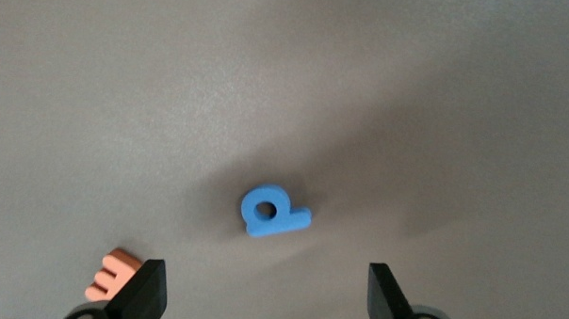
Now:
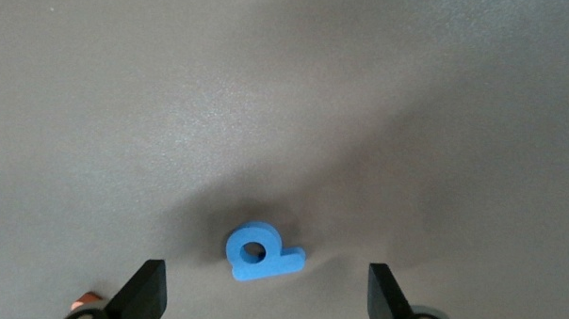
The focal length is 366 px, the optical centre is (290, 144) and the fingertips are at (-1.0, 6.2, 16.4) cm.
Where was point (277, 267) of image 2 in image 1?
[287, 224]
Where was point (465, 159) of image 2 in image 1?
[463, 132]
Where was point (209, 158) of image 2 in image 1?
[226, 127]
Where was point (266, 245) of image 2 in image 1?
[277, 205]
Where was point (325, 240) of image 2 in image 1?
[330, 201]
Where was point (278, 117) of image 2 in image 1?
[288, 90]
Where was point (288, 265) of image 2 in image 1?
[297, 223]
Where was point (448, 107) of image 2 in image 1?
[441, 82]
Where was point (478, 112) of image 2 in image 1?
[467, 87]
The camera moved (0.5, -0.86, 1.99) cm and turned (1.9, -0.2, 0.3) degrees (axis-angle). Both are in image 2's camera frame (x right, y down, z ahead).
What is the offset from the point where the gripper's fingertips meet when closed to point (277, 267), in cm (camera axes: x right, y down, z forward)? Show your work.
In image 1: (287, 224)
Lens distortion: small
Without the rotation = (287, 224) rotated by (-1.9, 0.2, -0.3) degrees = (289, 237)
Parallax in y = 237 - 267 = -30 px
Pixels from centre = 237 - 144 = 93 px
Depth = (focal length · move down - pixels from centre · move ahead) / parallax = (366 · (-0.86) - 93 · 1.99) / (-30) = (-314.76 - 185.07) / (-30) = -499.83 / (-30) = 16.7 cm
Right of the camera = (x - centre x) · depth / focal length = (277 - 290) · 16.7 / 366 = -0.6 cm
Down from the camera = (y - centre y) · depth / focal length = (267 - 144) · 16.7 / 366 = 5.6 cm
From the fingertips = (right, down, depth) - fingertips = (-0.6, 5.6, 16.7) - (-1.0, 6.2, 16.4) = (0.4, -0.6, 0.3) cm
Between the fingers? yes
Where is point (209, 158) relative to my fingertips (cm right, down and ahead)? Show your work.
In image 1: (226, 127)
Lens distortion: small
Without the rotation = (226, 127) rotated by (-1.9, 0.2, -0.3) degrees = (227, 139)
Parallax in y = 139 - 158 = -19 px
Pixels from centre = 139 - 144 = -5 px
Depth = (focal length · move down - pixels from centre · move ahead) / parallax = (366 · (-0.86) - (-5) · 1.99) / (-19) = (-314.76 - (-9.95)) / (-19) = -304.81 / (-19) = 16.0 cm
Right of the camera = (x - centre x) · depth / focal length = (209 - 290) · 16.0 / 366 = -3.5 cm
Down from the camera = (y - centre y) · depth / focal length = (158 - 144) · 16.0 / 366 = 0.6 cm
From the fingertips = (right, down, depth) - fingertips = (-3.5, 0.6, 16.0) - (-1.0, 6.2, 16.4) = (-2.5, -5.6, -0.4) cm
Between the fingers? no
